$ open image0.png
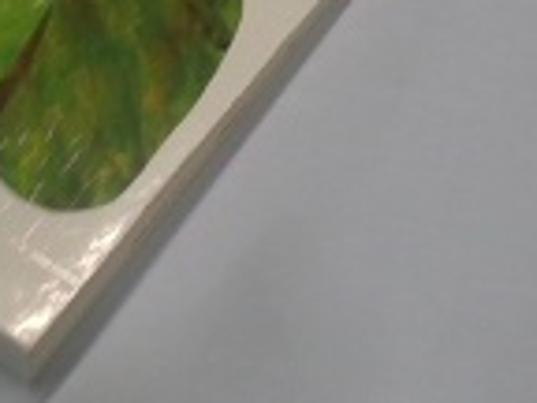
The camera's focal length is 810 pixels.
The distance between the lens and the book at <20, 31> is 17.4 centimetres.
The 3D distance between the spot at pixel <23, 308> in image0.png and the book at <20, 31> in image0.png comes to 6.7 centimetres.
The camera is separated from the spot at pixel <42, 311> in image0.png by 14.1 centimetres.
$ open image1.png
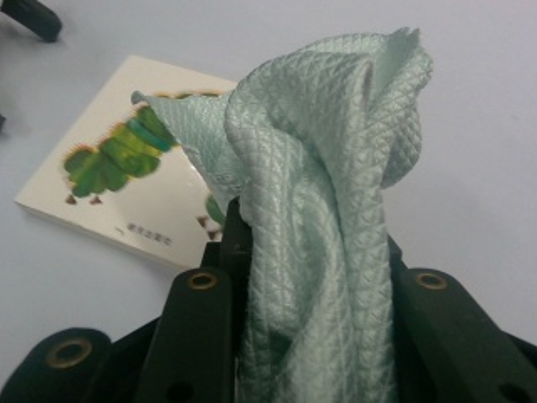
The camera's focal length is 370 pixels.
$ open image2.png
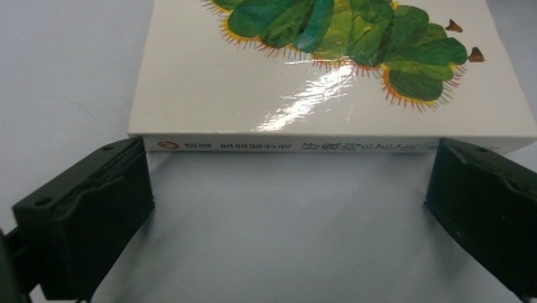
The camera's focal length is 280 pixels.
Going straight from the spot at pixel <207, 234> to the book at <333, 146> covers 5.0 centimetres.
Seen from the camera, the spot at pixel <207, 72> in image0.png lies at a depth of 18.0 centimetres.
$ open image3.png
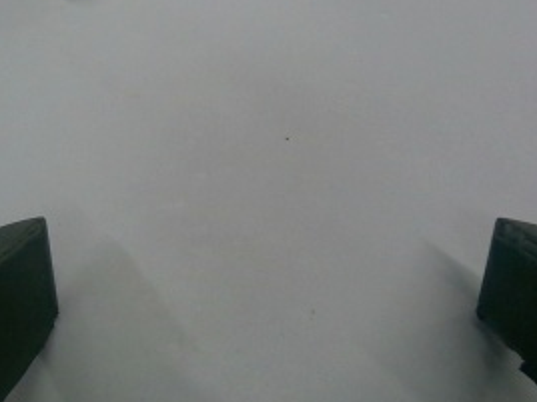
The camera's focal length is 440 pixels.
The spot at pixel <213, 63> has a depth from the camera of 12.9 centimetres.
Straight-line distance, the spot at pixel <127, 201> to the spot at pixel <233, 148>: 3.1 centimetres.
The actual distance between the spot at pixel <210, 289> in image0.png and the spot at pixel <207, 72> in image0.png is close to 4.8 centimetres.
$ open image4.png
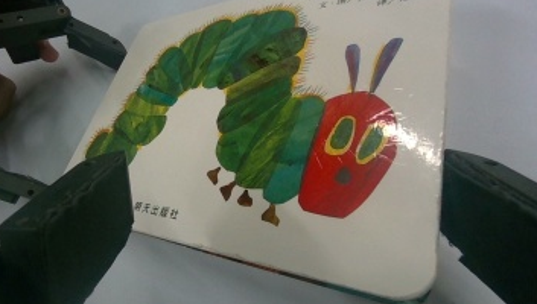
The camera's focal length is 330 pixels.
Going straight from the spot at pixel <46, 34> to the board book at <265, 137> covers 18.4 centimetres.
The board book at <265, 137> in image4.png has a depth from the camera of 11.7 centimetres.
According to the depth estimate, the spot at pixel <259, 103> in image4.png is 13.0 centimetres from the camera.
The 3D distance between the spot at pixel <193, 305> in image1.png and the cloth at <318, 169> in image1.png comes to 4.1 centimetres.
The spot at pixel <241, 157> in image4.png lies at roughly 11.9 centimetres from the camera.
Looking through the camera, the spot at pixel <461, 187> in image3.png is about 11.6 centimetres away.
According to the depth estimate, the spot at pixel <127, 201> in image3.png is 10.5 centimetres from the camera.
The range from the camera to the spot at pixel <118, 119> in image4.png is 17.9 centimetres.
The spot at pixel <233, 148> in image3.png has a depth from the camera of 11.5 centimetres.
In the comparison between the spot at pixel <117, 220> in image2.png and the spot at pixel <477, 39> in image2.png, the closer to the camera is the spot at pixel <117, 220> in image2.png.
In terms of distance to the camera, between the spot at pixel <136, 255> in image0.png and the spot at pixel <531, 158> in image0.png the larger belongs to the spot at pixel <531, 158> in image0.png.
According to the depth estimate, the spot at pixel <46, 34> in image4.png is 20.6 centimetres from the camera.
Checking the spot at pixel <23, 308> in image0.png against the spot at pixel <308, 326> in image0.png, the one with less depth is the spot at pixel <23, 308> in image0.png.
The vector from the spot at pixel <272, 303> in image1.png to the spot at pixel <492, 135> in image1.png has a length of 23.2 centimetres.
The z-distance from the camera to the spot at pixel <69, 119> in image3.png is 11.5 centimetres.
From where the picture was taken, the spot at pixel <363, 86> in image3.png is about 12.9 centimetres away.
